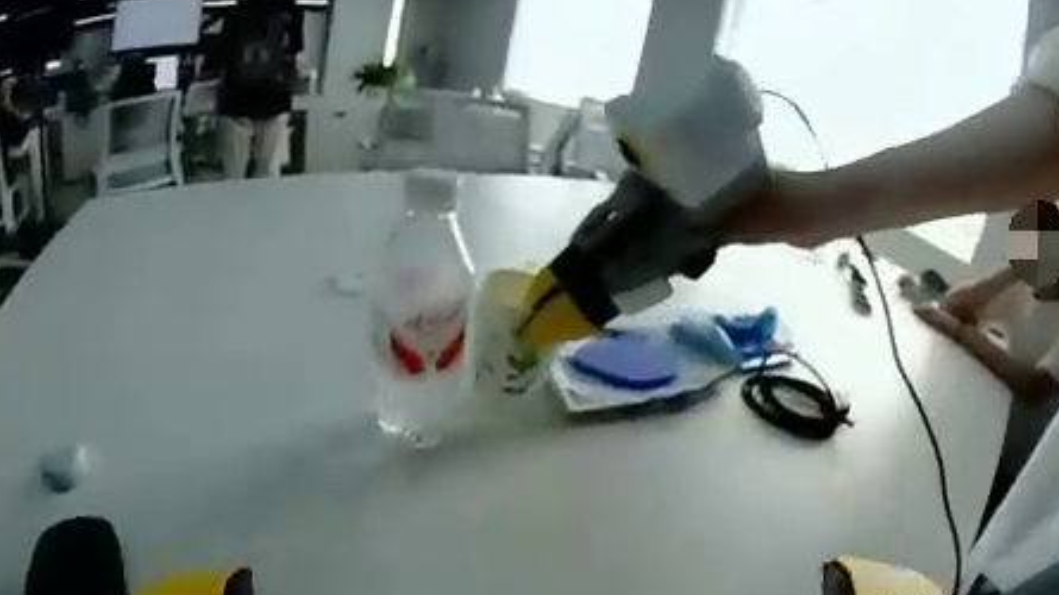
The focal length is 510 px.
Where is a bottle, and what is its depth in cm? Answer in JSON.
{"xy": [420, 284], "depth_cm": 26.7}
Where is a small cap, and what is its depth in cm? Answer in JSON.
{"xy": [431, 189], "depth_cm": 25.1}
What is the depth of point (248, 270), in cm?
51.5
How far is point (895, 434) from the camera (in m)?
0.450
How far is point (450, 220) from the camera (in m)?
0.269
